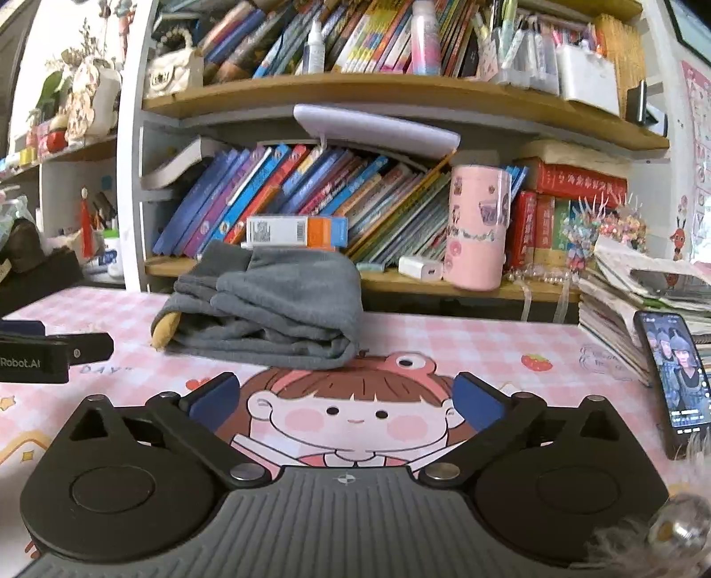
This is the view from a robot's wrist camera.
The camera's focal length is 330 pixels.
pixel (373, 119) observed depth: 14 inches.
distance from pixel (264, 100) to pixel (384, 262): 13 inches.
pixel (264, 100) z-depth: 18 inches.
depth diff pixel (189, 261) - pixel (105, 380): 11 inches.
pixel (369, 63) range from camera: 17 inches.
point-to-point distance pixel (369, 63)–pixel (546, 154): 12 inches.
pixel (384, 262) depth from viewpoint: 20 inches.
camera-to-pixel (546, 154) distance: 17 inches.
